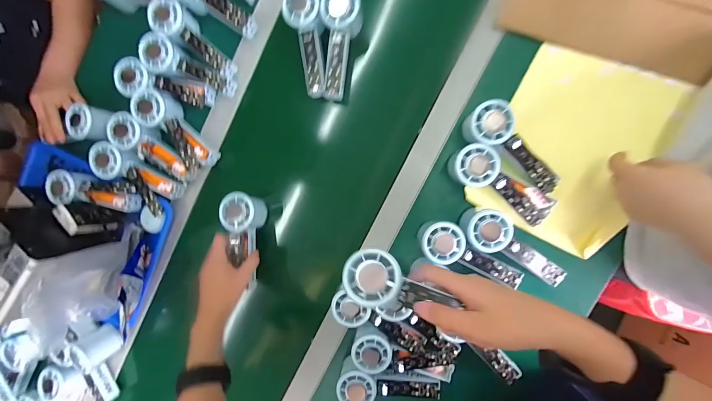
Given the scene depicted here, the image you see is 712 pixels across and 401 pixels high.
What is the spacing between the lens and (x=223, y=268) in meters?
0.452

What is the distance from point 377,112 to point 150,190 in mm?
782

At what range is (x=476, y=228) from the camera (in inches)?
16.28

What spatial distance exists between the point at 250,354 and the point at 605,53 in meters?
1.098

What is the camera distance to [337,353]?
517mm

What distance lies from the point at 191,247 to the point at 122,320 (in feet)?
0.533

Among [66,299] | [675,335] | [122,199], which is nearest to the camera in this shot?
[66,299]

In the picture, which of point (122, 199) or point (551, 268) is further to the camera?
point (122, 199)

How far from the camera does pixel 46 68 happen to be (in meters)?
0.576

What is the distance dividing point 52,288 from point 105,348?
17.1cm

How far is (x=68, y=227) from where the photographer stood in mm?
490

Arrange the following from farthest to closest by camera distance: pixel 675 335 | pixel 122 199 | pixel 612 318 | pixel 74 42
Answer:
pixel 612 318 > pixel 675 335 > pixel 74 42 > pixel 122 199

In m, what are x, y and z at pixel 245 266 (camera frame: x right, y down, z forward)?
(-0.171, 0.102, 0.472)

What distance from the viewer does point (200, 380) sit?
0.385 meters

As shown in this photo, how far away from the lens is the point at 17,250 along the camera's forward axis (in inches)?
16.84

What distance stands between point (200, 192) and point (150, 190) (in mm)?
76

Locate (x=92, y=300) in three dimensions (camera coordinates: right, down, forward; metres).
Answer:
(-0.436, 0.165, 0.505)

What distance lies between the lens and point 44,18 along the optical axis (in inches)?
25.82

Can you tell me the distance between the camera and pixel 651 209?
32.8 cm

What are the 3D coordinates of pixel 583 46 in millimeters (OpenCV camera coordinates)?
(371, -251, 497)

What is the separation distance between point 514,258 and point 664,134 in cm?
27.0

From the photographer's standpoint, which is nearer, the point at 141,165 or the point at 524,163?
the point at 524,163

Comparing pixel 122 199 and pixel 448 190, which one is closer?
pixel 448 190
